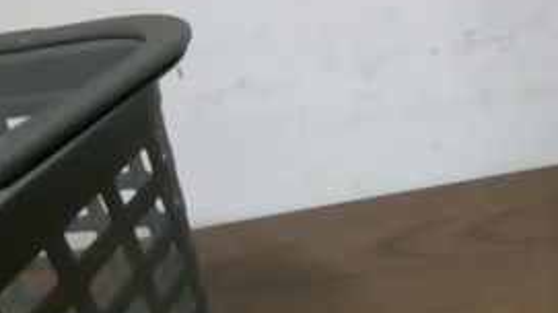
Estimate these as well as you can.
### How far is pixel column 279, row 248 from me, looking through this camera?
Pixel column 279, row 248 sits about 64.9 centimeters away.

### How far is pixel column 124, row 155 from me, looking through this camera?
Pixel column 124, row 155 sits about 26.9 centimeters away.

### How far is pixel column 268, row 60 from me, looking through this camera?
Pixel column 268, row 60 sits about 64.8 centimeters away.

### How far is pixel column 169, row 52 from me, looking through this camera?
Pixel column 169, row 52 sits about 27.9 centimeters away.

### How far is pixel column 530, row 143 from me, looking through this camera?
Pixel column 530, row 143 sits about 63.9 centimeters away.

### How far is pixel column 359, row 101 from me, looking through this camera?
Pixel column 359, row 101 sits about 65.0 centimeters away.

